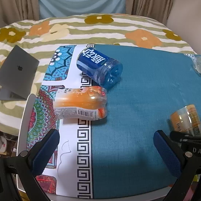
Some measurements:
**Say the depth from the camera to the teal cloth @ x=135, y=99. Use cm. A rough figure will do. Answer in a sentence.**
The range from the camera to the teal cloth @ x=135, y=99 is 23cm.

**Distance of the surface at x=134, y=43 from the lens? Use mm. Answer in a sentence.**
The camera is separated from the surface at x=134, y=43 by 639mm.

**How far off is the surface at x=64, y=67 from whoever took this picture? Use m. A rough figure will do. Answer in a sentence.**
The surface at x=64, y=67 lies at roughly 0.28m from the camera.

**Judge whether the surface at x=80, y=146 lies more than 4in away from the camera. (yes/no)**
yes

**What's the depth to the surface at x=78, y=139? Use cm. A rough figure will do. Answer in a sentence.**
The surface at x=78, y=139 has a depth from the camera of 19cm.

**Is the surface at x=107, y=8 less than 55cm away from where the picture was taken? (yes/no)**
no

